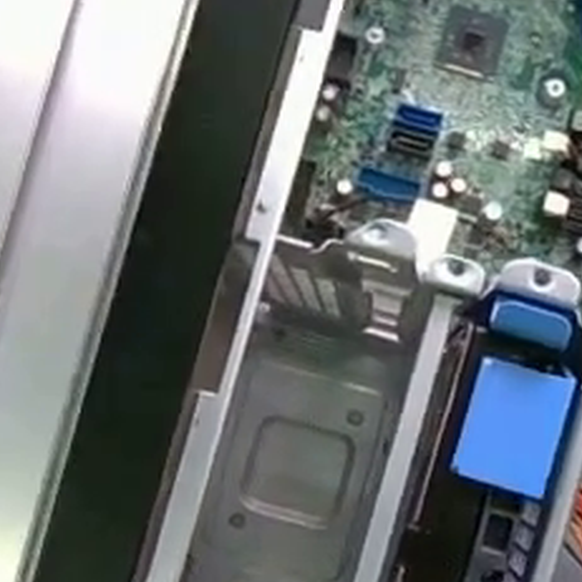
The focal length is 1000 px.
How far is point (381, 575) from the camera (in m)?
0.219
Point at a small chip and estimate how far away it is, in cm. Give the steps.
Location: (474, 36)
Endpoints: (464, 74), (480, 10)
Size in pixels = sqrt((480 - 464)^2 + (74 - 10)^2) = 66 px
Real size ≈ 2.3 cm
Distance = focal length * real size / size in pixels = 1000 * 2.3 / 66 = 34.8 cm
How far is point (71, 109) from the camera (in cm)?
37.2
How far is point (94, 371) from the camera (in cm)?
19.7
